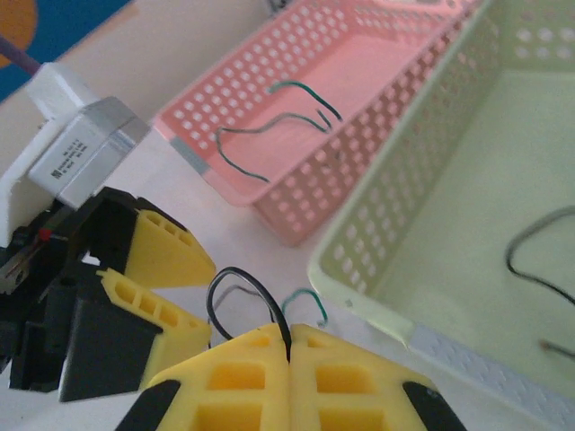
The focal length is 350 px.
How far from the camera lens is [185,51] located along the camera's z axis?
637mm

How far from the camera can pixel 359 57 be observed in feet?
1.40

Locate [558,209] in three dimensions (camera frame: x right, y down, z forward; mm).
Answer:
(182, -4, 234)

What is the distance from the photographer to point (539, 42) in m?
0.29

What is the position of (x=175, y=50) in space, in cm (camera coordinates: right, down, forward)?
(-19.6, -29.4, 62.6)

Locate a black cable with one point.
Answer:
(243, 274)

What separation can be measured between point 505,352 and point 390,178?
0.12 m

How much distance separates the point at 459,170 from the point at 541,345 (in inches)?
5.47

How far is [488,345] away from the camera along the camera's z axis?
206mm

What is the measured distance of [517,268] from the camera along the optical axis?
0.733 feet

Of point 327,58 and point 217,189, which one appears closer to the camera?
point 217,189

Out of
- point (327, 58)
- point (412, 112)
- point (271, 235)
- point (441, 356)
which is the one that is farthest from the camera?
point (327, 58)

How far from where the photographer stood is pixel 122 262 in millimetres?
222

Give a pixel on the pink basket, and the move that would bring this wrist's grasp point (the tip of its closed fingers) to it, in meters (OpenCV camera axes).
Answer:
[269, 206], offset (-0.013, -0.040, 0.162)

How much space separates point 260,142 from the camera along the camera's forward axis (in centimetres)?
40.9

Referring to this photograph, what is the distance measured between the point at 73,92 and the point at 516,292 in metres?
0.26

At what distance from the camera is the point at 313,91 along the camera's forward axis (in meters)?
0.42

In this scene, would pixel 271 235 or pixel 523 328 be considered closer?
pixel 523 328

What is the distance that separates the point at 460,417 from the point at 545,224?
0.442 feet
